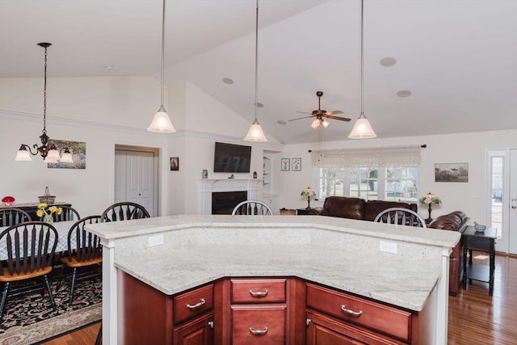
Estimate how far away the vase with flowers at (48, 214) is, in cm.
357.8
